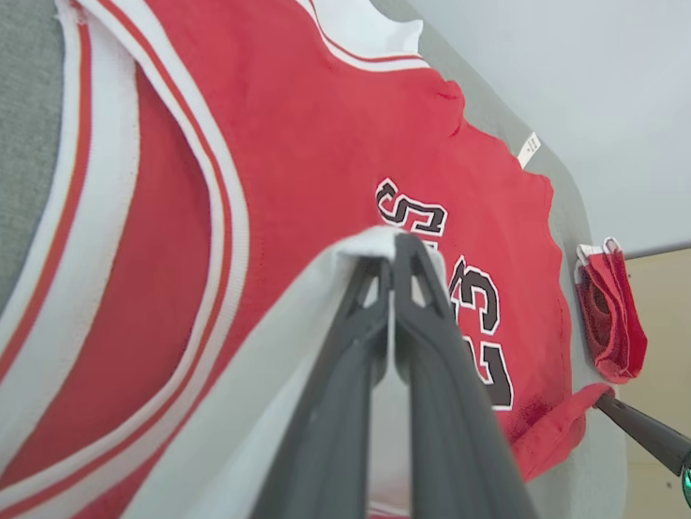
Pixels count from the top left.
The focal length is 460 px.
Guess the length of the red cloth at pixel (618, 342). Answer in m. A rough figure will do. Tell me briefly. Roughly 0.14 m.
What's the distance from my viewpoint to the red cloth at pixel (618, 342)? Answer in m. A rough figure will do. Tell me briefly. 0.45 m, roughly.
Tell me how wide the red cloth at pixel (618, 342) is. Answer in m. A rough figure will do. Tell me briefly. Looks like 0.05 m.
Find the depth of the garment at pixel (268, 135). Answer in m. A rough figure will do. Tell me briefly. Roughly 0.19 m.
